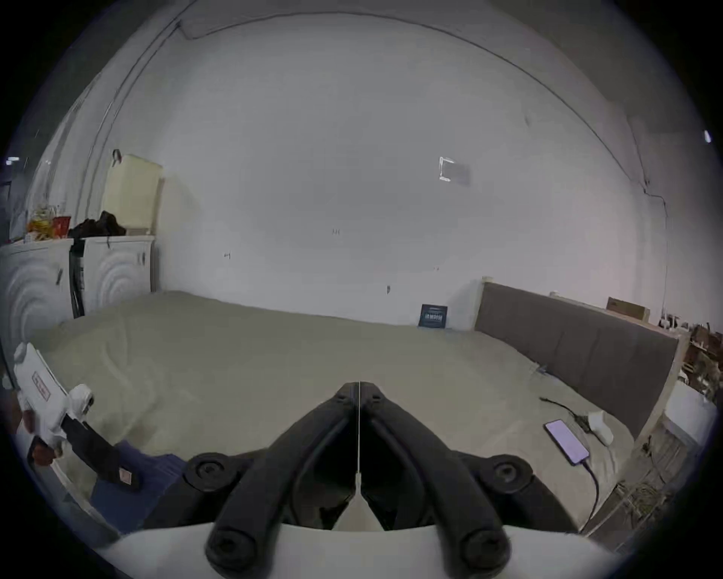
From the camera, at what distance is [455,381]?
1.930ft

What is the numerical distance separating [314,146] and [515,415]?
4.927 ft

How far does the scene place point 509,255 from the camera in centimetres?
123.0

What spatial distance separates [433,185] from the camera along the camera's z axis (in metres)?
1.13

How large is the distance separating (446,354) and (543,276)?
1.25 metres

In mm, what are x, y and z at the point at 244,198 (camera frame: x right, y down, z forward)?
(-689, -537, 1065)

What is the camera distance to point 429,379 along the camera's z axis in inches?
23.48

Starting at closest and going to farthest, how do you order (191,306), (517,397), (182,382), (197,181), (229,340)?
(182,382)
(517,397)
(229,340)
(191,306)
(197,181)

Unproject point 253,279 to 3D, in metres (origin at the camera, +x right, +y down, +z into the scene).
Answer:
(-0.626, -0.060, 1.139)

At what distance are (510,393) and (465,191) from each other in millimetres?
1151

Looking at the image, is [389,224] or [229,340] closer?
[229,340]

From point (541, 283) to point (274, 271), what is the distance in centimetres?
190.2

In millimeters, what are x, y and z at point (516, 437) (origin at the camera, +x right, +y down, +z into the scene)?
(359, 343, 330)

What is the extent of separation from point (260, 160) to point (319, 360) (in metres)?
1.17

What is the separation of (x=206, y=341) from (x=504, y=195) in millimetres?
1810

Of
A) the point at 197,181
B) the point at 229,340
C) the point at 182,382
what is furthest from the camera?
the point at 197,181

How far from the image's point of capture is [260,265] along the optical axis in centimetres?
113.2

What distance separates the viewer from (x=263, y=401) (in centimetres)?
40.1

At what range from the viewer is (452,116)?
3.474 feet

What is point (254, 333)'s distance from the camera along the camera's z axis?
2.418 feet

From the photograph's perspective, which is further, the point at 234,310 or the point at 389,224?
the point at 389,224

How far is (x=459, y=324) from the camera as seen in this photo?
1.27 metres

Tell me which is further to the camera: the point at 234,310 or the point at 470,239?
the point at 470,239
